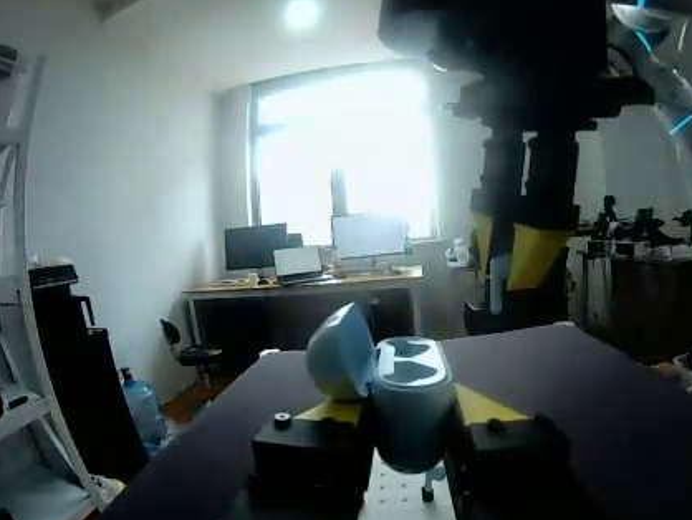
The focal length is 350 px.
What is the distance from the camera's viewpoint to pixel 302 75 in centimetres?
286.1

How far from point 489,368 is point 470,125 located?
2.60m

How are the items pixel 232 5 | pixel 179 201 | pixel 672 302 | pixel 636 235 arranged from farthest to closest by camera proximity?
1. pixel 179 201
2. pixel 232 5
3. pixel 636 235
4. pixel 672 302

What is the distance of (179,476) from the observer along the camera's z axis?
0.991 feet

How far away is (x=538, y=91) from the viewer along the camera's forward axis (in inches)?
4.75

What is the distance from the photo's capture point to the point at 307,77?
2858 mm

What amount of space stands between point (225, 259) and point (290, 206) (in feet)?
2.40

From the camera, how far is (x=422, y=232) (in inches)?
111.01

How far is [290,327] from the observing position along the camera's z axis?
2.74 meters

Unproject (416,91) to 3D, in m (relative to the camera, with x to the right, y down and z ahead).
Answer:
(0.556, -1.442, 2.694)

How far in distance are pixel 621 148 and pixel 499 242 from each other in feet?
9.46

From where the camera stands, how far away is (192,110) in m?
2.58

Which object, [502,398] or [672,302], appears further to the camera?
[672,302]

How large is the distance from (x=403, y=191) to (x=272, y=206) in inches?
45.83

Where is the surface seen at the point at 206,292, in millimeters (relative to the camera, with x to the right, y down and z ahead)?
(-978, 220, 2277)

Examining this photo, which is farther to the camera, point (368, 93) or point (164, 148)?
point (368, 93)

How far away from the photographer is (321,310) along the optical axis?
104.85 inches
